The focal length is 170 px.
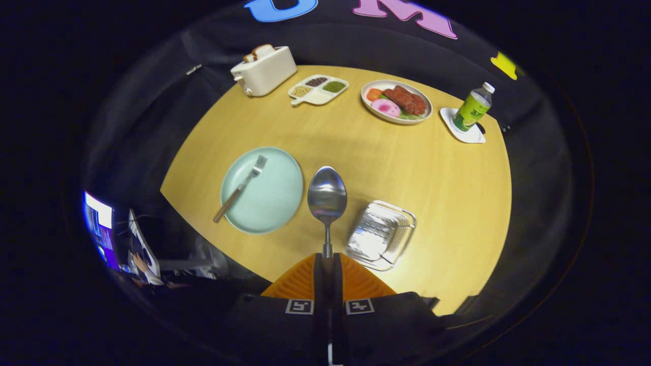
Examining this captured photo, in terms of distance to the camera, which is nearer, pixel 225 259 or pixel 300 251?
pixel 300 251

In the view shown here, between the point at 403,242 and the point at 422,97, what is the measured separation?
45.0 centimetres

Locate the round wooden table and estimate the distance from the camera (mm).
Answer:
(437, 178), 304 mm

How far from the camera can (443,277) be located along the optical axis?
0.232 m

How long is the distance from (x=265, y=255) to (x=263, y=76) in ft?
1.908

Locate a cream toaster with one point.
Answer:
(264, 70)

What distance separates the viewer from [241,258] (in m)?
0.313

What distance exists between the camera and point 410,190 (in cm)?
30.7

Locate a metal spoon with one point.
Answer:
(327, 196)

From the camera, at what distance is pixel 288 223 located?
12.73 inches

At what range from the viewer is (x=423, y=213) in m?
0.287

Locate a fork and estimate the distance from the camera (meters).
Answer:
(240,187), 0.346 meters

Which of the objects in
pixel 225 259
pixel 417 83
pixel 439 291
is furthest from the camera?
pixel 225 259

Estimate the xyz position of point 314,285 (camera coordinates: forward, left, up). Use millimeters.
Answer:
(88, 10, -69)

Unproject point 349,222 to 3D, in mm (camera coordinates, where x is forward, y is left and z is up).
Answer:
(307, -37, -72)

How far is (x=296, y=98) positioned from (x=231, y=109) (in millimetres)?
282

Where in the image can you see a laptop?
[139,249]

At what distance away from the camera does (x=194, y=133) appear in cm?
47.9

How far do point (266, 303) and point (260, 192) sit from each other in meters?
0.323

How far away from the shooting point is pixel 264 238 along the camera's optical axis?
32.1 cm

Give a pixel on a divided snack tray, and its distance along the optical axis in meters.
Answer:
(318, 88), 0.422 meters

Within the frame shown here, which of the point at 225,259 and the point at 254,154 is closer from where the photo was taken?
the point at 254,154

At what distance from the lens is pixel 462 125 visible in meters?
0.300
